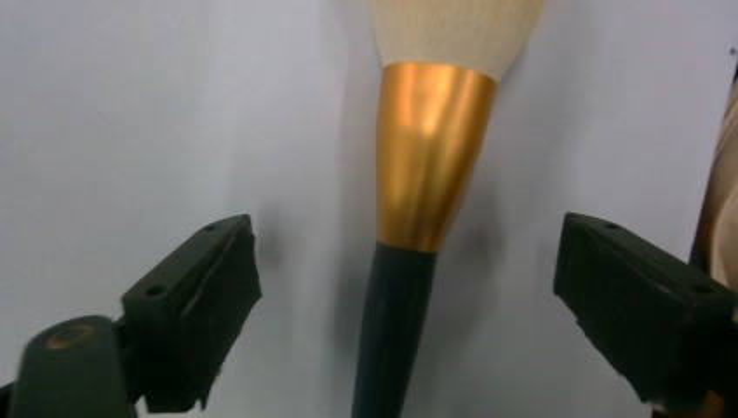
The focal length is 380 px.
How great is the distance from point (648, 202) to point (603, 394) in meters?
0.065

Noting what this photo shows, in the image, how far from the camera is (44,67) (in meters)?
0.104

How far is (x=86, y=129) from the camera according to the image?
0.346 feet

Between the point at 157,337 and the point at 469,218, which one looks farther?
the point at 469,218

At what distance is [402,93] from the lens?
92 mm

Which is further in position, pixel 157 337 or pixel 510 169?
pixel 510 169

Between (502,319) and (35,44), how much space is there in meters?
0.157

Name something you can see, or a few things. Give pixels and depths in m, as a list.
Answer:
- brush (430, 166): 0.093 m

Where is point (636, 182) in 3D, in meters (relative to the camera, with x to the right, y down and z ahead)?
(0.086, -0.009, 0.121)

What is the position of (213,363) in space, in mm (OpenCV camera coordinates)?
(-29, 28, 70)

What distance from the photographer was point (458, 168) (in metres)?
0.095

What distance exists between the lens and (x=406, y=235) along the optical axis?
0.096 meters

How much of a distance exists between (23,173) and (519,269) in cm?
14.8

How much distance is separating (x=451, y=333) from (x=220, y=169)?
86 mm

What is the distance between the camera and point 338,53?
11.1 centimetres

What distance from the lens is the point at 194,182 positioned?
0.109 meters

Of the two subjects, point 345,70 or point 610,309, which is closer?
point 610,309

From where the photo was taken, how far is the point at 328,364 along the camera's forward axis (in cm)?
11.5
